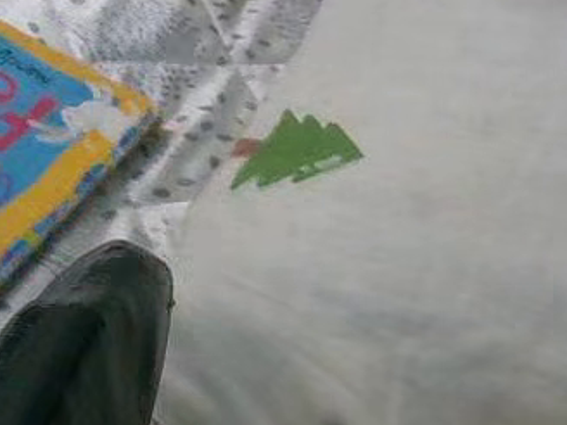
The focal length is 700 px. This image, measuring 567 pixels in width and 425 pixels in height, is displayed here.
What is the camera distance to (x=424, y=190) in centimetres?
21.3

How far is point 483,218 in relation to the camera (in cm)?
20.2

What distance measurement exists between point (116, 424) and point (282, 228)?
146 mm

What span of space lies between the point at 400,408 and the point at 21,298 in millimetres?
178

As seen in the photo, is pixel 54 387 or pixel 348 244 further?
pixel 348 244

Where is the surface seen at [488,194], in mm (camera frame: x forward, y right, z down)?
(206, 61, -5)

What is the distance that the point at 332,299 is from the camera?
0.668 feet

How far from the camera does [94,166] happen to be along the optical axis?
34.5 centimetres

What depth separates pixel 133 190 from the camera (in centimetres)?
35.5

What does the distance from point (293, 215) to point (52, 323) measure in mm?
155

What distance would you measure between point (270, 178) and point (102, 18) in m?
0.242

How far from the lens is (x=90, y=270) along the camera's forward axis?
87 mm

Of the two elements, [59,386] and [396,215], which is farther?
[396,215]

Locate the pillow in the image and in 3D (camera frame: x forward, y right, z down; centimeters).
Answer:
[507,242], at (19.6, 6.3, 0.9)

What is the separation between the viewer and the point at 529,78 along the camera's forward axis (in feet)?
0.771

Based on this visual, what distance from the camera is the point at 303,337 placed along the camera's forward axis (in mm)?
204

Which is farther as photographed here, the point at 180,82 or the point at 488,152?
the point at 180,82

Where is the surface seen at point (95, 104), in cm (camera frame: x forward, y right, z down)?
(37.3, -9.6, -5.5)
